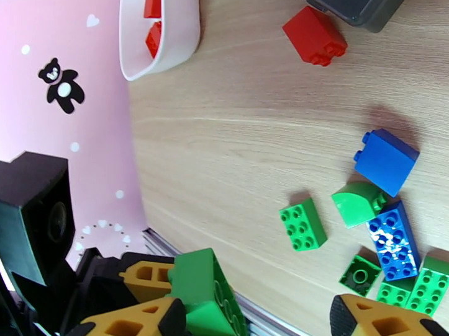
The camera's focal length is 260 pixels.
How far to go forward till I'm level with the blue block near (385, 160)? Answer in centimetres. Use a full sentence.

Moving straight along its axis, the tool tip reaches the level of the blue block near (385, 160) after 9.5 centimetres.

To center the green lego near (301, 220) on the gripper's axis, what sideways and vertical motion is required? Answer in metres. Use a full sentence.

To line the gripper up with the green lego near (301, 220) in its own frame, it should move 0.044 metres to the right and 0.063 metres down.

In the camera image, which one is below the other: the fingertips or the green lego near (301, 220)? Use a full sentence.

The fingertips appear below the green lego near (301, 220) in the camera image.

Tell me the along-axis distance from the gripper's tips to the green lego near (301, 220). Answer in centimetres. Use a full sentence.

The fingertips would draw level with the green lego near (301, 220) after a forward move of 14.7 centimetres.

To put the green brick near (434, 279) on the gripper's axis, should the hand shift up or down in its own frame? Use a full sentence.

To aim directly at the green brick near (434, 279), the end effector must shift, in its own frame, down.

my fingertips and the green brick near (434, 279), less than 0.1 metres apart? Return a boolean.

false

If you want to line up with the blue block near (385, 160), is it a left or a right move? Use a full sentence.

In the photo, the blue block near (385, 160) is found to the right of the gripper.

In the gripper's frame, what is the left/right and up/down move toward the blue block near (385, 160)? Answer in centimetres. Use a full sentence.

To center the blue block near (385, 160) on the tool axis, the gripper moves 9.0 centimetres to the right and 2.2 centimetres up.

